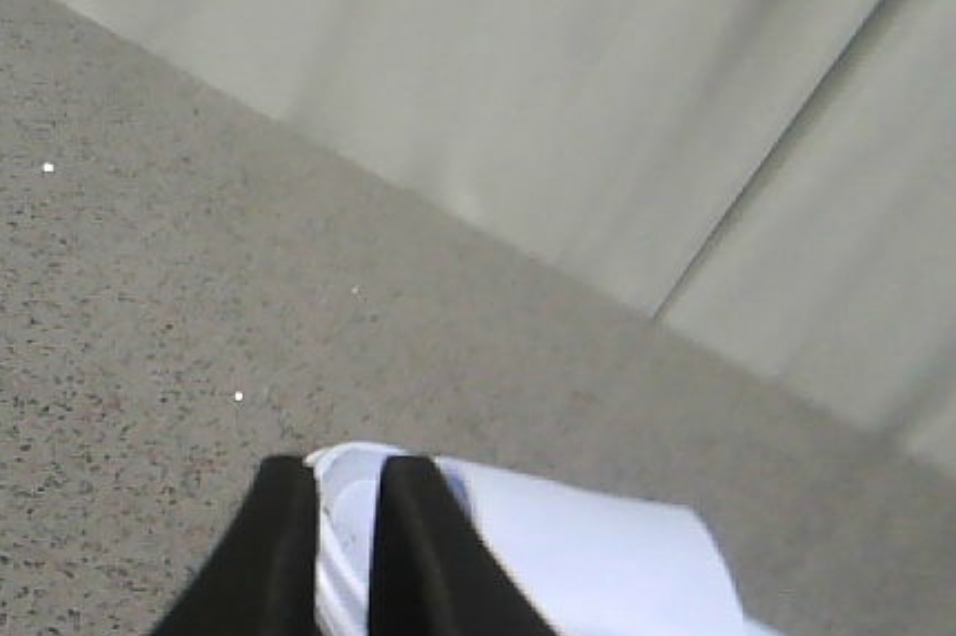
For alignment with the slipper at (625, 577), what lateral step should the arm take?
7.7 cm right
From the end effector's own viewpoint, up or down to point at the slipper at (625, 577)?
down
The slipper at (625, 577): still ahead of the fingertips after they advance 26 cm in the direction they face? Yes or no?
no
